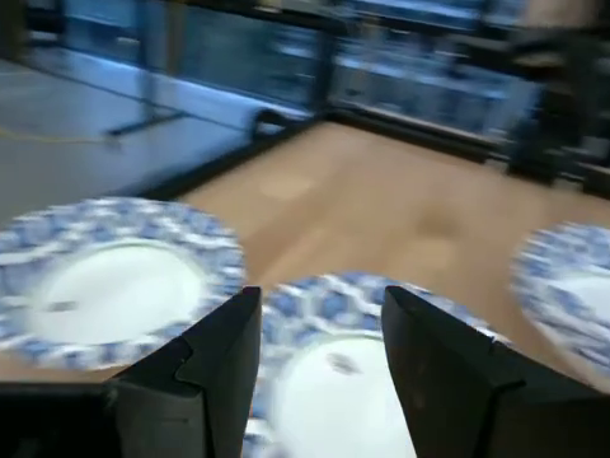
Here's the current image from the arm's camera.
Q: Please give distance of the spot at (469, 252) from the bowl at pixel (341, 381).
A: Somewhere around 0.238m.
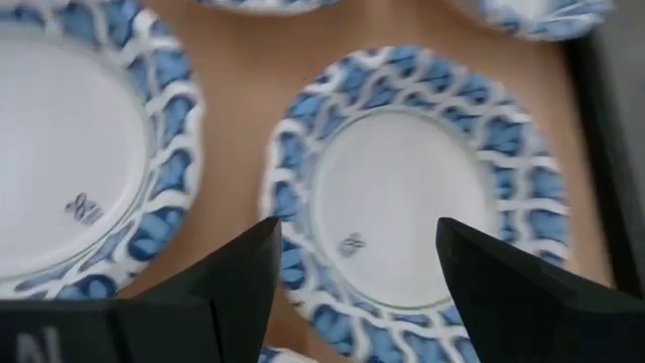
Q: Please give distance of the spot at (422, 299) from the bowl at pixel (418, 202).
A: Somewhere around 0.065m.
